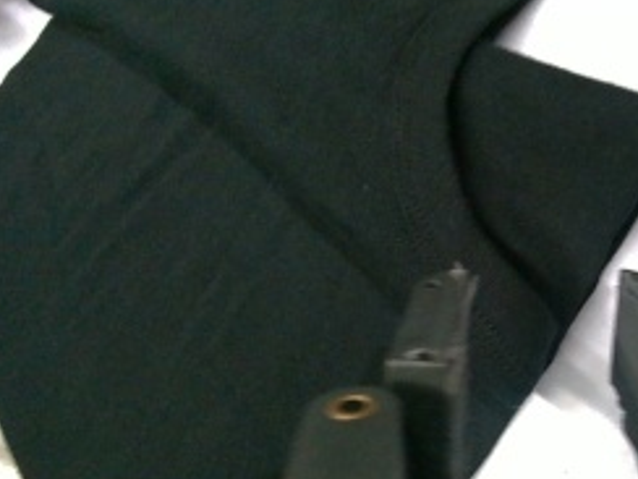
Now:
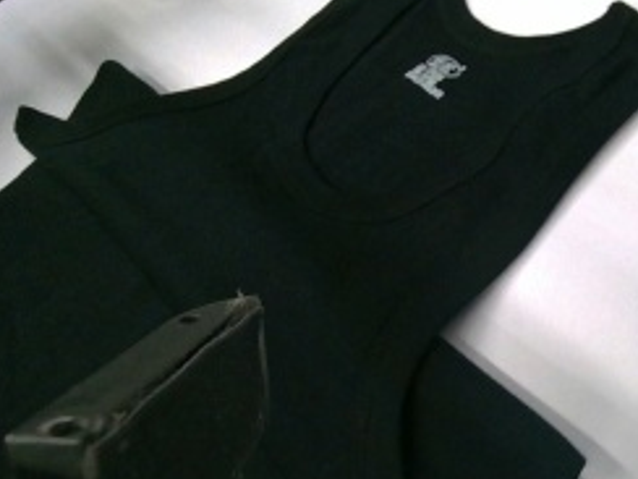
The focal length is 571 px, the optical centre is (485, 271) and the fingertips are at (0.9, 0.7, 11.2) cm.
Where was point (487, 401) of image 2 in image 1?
[550, 82]
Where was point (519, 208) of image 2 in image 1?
out of view
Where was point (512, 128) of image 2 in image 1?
out of view
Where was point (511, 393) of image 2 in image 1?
[578, 73]
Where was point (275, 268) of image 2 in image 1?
[285, 5]
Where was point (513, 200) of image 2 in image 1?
out of view
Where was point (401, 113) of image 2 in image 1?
out of view
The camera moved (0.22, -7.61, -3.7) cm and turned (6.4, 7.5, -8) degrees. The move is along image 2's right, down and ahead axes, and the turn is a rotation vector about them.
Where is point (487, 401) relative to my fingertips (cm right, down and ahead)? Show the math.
In image 1: (550, 82)
Lens distortion: small
Corrected for the turn = (550, 82) rotated by (-6.4, -7.5, 8) degrees = (495, 157)
Disparity in y = 157 - 401 = -244 px
Pixels from centre = 157 - 271 = -114 px
Depth = (focal length * move down - pixels from centre * move ahead) / disparity = (571 * (-7.61) - (-114) * (-3.7)) / (-244) = (-4345.31 - 421.8) / (-244) = -4767.11 / (-244) = 19.5 cm
Right of the camera = (x - centre x) * depth / focal length = (487 - 485) * 19.5 / 571 = 0.1 cm
Down from the camera = (y - centre y) * depth / focal length = (401 - 271) * 19.5 / 571 = 4.4 cm
Offset = (right, down, depth) - fingertips = (0.1, 4.4, 19.5) - (0.9, 0.7, 11.2) = (-0.8, 3.7, 8.3) cm
Would the fingertips close on that exact spot? no
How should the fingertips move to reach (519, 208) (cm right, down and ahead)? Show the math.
In image 1: out of view, so can't triangulate
Estimated depth: about 23.7 cm
Right of the camera = (x - centre x) * depth / focal length = (519 - 485) * 23.7 / 571 = 1.4 cm
Down from the camera = (y - centre y) * depth / focal length = (208 - 271) * 23.7 / 571 = -2.6 cm
Offset = (right, down, depth) - fingertips = (1.4, -2.6, 23.7) - (0.9, 0.7, 11.2) = (0.5, -3.3, 12.5) cm
Would the fingertips close on that exact spot? no
